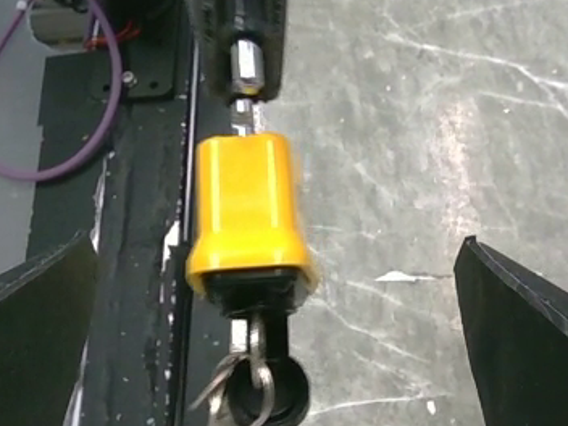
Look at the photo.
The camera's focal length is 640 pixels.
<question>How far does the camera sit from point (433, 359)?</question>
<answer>Looks like 16.6 in.</answer>
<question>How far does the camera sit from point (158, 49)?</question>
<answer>Looks like 20.4 in.</answer>
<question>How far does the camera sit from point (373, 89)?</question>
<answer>Looks like 19.3 in.</answer>
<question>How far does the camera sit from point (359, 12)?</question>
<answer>Looks like 20.2 in.</answer>
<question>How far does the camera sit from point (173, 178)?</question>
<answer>Looks like 19.2 in.</answer>
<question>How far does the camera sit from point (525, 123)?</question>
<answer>Looks like 18.2 in.</answer>
